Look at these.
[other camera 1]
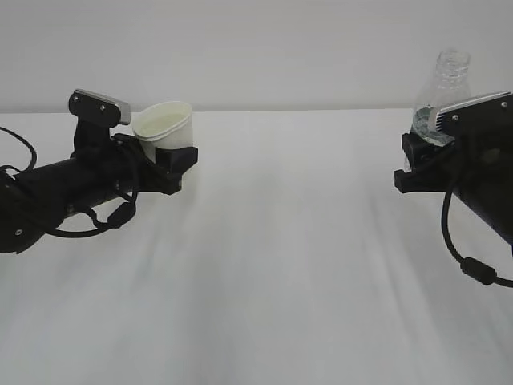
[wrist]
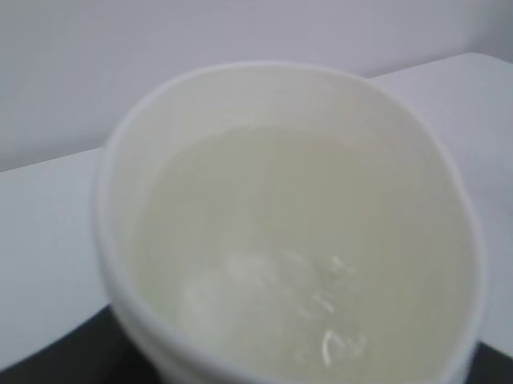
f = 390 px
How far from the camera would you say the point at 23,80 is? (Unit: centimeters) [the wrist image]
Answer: 32.5
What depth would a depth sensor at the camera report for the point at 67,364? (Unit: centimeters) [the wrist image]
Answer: 6.6
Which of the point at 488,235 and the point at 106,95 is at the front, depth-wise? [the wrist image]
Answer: point at 488,235
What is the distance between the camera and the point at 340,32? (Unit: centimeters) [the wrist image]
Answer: 49.9
